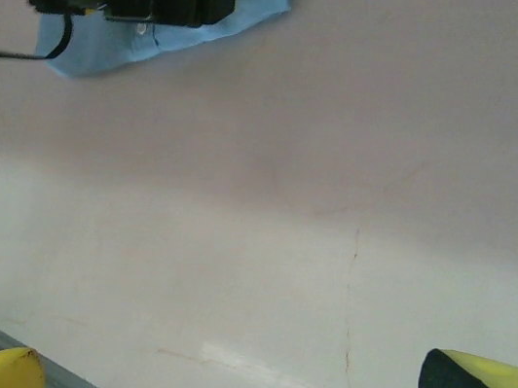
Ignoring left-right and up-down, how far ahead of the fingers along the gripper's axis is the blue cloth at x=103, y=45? 14.0 inches
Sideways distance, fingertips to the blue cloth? 5.1 inches to the left
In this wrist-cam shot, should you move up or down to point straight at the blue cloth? Up
